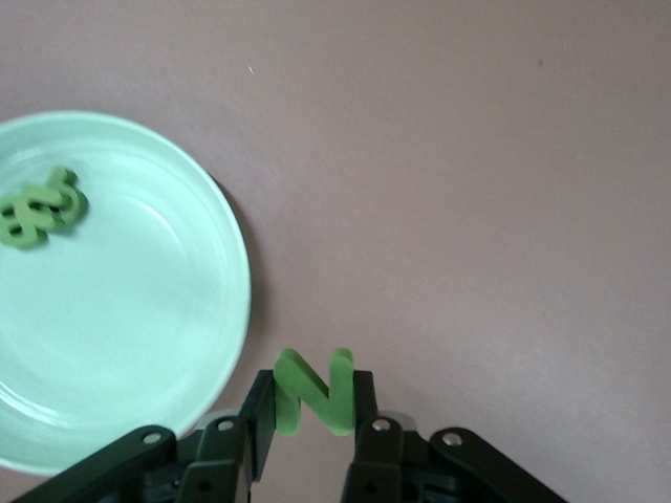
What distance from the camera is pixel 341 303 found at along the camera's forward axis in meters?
0.25

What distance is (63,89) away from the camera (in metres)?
0.25

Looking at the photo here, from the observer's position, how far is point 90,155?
0.798 feet

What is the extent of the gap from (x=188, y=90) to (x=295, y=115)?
0.227ft

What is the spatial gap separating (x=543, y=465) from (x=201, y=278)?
9.60 inches

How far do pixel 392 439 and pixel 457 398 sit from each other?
16.0 centimetres

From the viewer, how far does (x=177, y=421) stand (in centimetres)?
22.5

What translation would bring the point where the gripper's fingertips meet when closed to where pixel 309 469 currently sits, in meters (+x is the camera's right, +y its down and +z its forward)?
(-0.008, 0.070, 0.085)

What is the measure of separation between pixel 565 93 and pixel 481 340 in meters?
0.17

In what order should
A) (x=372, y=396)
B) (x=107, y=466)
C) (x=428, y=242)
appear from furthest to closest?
(x=428, y=242) > (x=372, y=396) > (x=107, y=466)

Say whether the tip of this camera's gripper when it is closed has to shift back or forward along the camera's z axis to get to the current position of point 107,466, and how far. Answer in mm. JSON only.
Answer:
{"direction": "back", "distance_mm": 67}

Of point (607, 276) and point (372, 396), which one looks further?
point (607, 276)

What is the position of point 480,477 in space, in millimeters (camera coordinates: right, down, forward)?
(33, 52, 94)

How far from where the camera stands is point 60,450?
227mm

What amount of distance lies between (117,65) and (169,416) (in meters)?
0.22

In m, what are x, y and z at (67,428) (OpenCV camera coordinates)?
(-0.158, 0.100, 0.235)

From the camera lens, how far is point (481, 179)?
10.21 inches

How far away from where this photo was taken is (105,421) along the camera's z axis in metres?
0.24

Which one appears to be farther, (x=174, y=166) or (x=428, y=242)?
(x=428, y=242)

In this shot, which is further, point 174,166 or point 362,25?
point 362,25

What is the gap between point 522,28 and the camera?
0.26 meters

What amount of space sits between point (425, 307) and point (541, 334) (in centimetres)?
7.7

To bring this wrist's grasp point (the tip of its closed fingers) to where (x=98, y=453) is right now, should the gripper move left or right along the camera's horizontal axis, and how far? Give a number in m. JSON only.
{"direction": "left", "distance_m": 0.052}

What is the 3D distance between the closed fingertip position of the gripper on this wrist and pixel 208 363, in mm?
97

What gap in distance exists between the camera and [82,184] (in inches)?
9.70

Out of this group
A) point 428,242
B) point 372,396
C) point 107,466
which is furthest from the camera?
point 428,242

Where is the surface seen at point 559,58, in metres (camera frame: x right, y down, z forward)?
(0.144, -0.130, 0.264)
